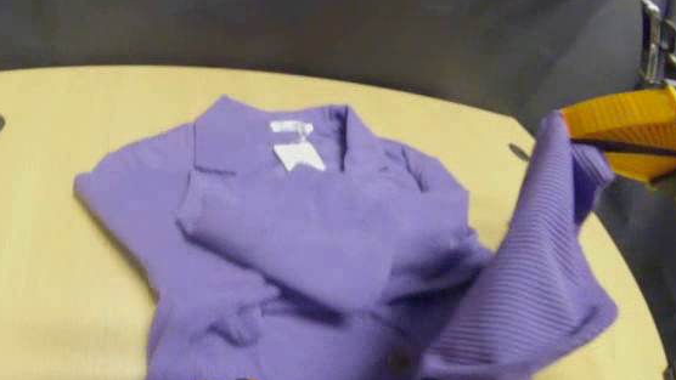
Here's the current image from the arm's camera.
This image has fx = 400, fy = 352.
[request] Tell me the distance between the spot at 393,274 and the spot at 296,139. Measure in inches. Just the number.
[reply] 8.5
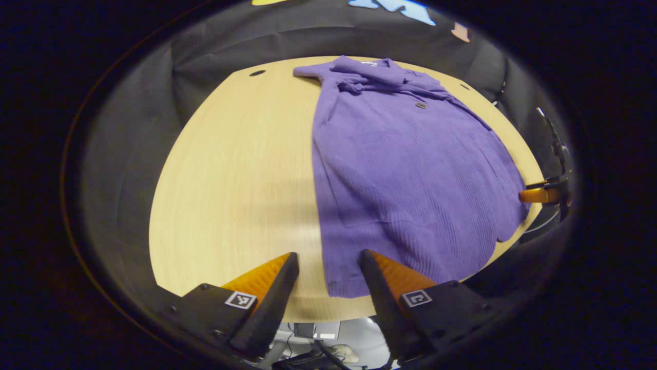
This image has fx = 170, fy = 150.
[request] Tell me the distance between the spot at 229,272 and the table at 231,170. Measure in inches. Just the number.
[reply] 5.5
